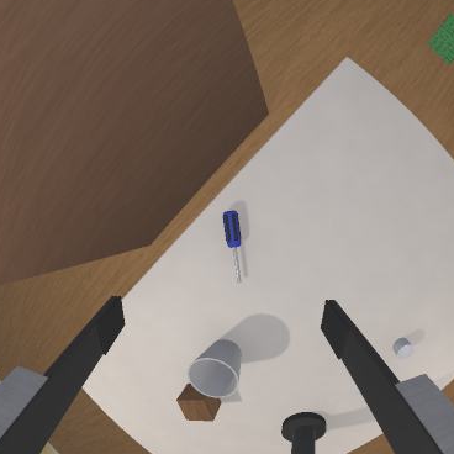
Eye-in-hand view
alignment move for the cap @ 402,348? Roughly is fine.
Just 294 millimeters to the right and 200 millimeters down.
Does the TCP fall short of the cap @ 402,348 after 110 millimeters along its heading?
yes
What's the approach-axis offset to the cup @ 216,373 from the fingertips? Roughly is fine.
Something like 230 millimeters.
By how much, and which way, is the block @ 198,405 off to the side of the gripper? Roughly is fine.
46 millimeters to the left or so.
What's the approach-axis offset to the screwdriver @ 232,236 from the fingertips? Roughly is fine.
Roughly 260 millimeters ahead of the tips.
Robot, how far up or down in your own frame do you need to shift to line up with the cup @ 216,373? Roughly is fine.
Just 267 millimeters down.
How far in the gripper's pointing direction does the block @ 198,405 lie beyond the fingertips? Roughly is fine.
202 millimeters.
